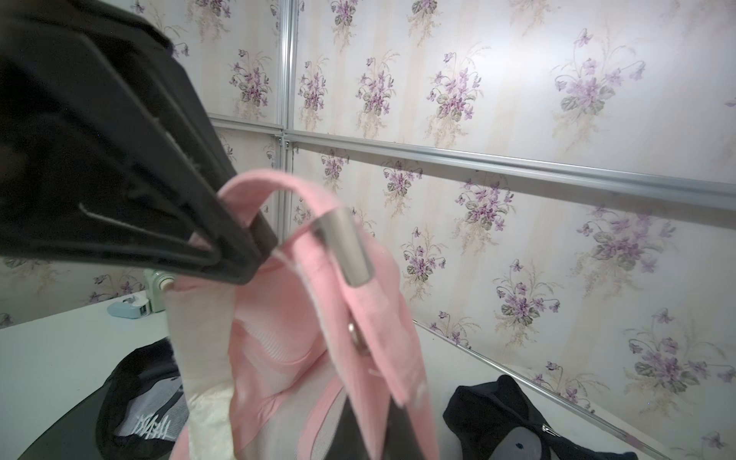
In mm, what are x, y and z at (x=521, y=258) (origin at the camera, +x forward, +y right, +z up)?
(534, 314, -58)

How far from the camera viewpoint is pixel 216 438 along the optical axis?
14.7 centimetres

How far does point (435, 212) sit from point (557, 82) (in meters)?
0.320

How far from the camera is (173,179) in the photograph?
77 mm

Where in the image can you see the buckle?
(345, 246)

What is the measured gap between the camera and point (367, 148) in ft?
2.167

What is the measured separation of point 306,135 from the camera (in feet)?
2.579

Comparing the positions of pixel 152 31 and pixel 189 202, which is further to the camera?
pixel 152 31

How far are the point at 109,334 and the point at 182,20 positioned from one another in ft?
2.127

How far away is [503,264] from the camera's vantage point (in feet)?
1.822

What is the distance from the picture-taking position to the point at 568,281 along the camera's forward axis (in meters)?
0.492

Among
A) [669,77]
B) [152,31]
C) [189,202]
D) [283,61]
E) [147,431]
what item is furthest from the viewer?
[283,61]

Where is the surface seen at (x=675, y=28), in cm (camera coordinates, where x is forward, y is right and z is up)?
(37.1, 44.2, 27.1)

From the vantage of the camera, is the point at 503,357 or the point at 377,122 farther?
the point at 377,122

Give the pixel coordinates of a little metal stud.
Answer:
[354, 332]

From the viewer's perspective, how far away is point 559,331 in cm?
51.1

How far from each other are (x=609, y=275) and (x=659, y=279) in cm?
6.0

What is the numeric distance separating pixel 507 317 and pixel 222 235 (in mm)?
617

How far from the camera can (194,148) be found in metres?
0.095
